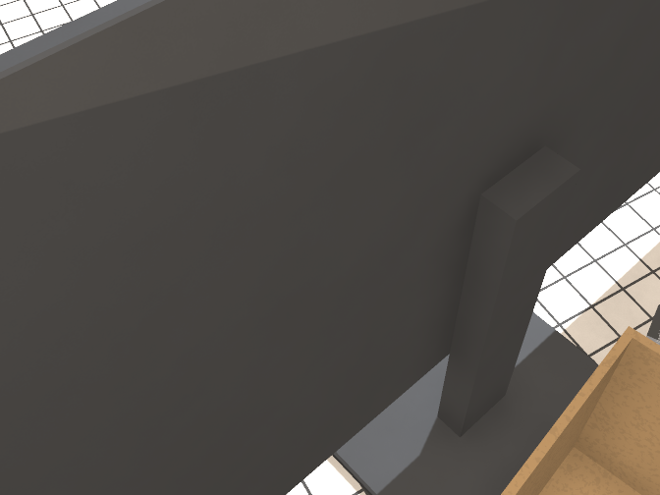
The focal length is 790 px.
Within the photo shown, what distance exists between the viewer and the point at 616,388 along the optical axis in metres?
0.540

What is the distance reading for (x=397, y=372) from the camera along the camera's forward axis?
1.675 ft

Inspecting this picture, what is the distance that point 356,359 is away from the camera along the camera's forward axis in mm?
448

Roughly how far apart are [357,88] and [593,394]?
296 mm

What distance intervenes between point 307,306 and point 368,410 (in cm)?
17.1

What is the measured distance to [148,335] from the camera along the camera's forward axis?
0.294m

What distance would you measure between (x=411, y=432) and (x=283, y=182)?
387 mm

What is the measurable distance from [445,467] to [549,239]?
228 millimetres

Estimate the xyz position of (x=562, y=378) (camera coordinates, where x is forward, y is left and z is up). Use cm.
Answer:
(65.6, -19.5, -11.0)

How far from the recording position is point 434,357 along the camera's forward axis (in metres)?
0.546

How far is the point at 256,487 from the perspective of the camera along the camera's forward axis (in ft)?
1.514

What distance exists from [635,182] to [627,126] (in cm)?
11.6

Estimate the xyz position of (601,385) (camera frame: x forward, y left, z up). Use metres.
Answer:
(0.504, -0.175, -0.089)

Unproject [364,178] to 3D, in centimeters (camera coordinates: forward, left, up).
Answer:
(33.3, -1.5, 2.9)

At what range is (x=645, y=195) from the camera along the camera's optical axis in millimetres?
792

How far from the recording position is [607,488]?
605 mm

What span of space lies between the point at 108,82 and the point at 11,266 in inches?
2.39

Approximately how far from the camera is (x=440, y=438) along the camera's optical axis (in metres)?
0.626
